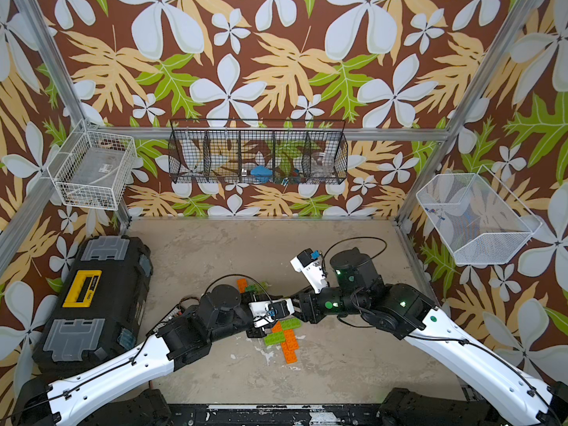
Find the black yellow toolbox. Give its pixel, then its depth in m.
(96, 320), 0.751 m
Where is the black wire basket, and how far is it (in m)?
(298, 151), 0.988 m
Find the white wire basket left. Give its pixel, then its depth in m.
(91, 170), 0.867 m
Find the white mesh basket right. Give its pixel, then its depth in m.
(467, 210), 0.894 m
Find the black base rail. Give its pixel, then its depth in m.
(365, 421), 0.755 m
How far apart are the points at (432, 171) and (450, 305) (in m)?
0.483
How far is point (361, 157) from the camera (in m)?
1.046
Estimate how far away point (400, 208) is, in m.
1.235
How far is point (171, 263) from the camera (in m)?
1.089
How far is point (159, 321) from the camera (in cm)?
92.4
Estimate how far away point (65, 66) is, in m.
0.810
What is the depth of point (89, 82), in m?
0.844
